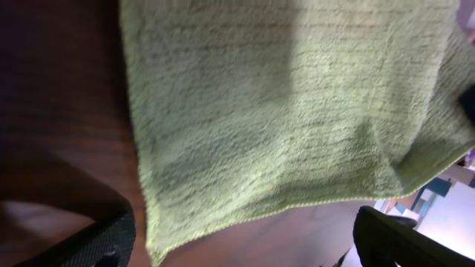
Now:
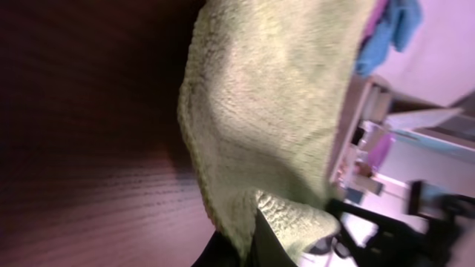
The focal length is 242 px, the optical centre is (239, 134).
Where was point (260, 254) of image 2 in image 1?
on the gripper
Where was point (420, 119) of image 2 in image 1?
out of view
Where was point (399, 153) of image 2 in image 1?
out of view
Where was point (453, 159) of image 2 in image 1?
out of view
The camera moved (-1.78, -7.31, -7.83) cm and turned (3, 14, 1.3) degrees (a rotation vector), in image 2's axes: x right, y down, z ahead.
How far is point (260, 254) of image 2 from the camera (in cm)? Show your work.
Same point in image 1: it moves with the camera, so can't triangulate
Estimated depth ≈ 6.1 cm
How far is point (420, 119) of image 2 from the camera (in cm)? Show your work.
Same point in image 1: out of view, so can't triangulate
Estimated depth ≈ 137.5 cm
